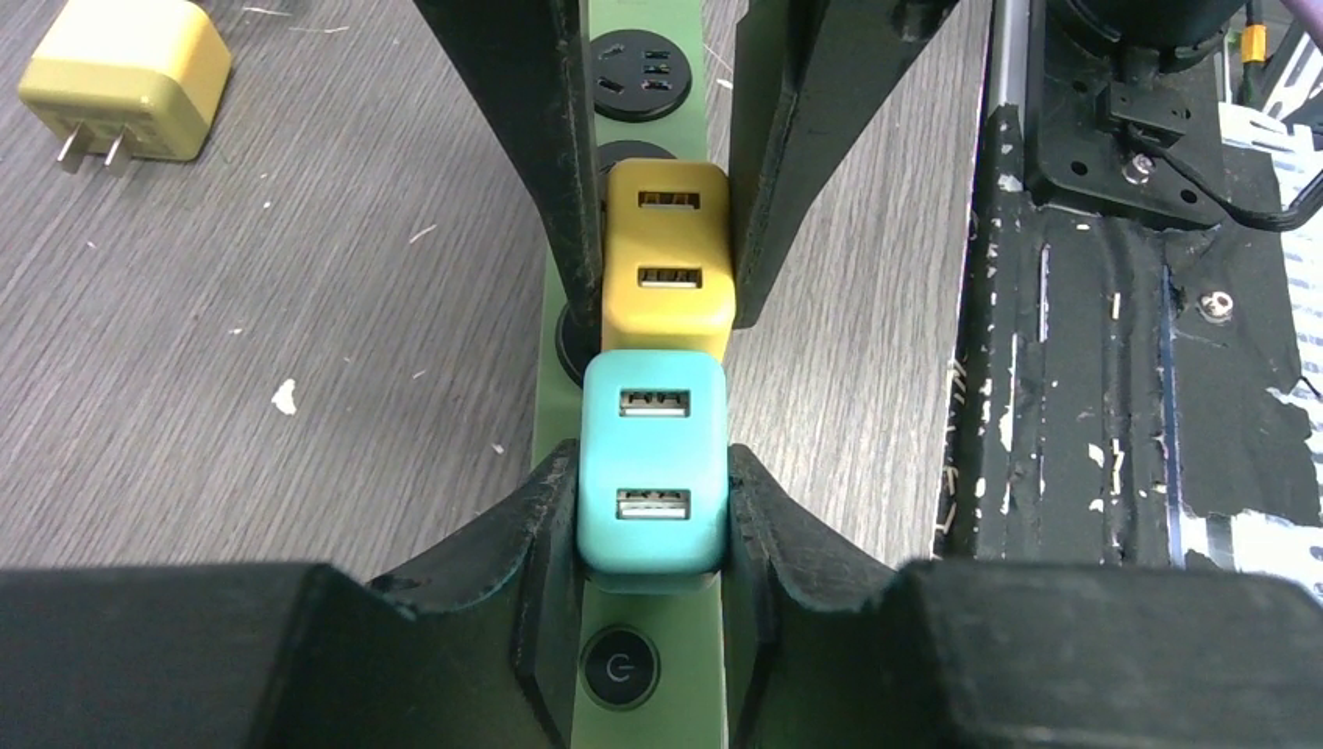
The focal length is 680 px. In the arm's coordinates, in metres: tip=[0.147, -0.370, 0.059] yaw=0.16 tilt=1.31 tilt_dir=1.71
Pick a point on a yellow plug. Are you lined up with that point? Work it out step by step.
Yellow plug: pixel (668, 287)
Spot straight below the gripper: (649, 459)
Error right in the picture: about 0.002 m
Error up in the picture: about 0.023 m
Picture right, in the arm's axes = (cos(yaw), sin(yaw)) = (cos(0.16), sin(0.16)) = (0.987, 0.159)
Picture up, in the arm's axes = (-sin(yaw), cos(yaw)) = (-0.159, 0.987)
Move = error right * picture right + error up * picture up = 0.002 * (0.987, 0.159) + 0.023 * (-0.159, 0.987) = (-0.002, 0.023) m
Target = tip + move = (0.147, -0.370) + (-0.002, 0.023) = (0.145, -0.347) m
Distance to move = sqrt((-0.002)^2 + 0.023^2) = 0.023 m
Lined up (within 0.02 m)? 0.023 >= 0.02, so no
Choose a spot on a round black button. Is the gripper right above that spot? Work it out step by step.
Round black button: pixel (618, 654)
Spot straight below the gripper: (649, 459)
Error right in the picture: about -0.005 m
Error up in the picture: about -0.040 m
Picture right, in the arm's axes = (cos(yaw), sin(yaw)) = (cos(0.16), sin(0.16)) = (0.987, 0.159)
Picture up, in the arm's axes = (-sin(yaw), cos(yaw)) = (-0.159, 0.987)
Move = error right * picture right + error up * picture up = -0.005 * (0.987, 0.159) + (-0.040) * (-0.159, 0.987) = (0.001, -0.040) m
Target = tip + move = (0.147, -0.370) + (0.001, -0.040) = (0.148, -0.410) m
Distance to move = sqrt(0.001^2 + (-0.040)^2) = 0.040 m
Lined up (within 0.02 m)? 0.040 >= 0.02, so no
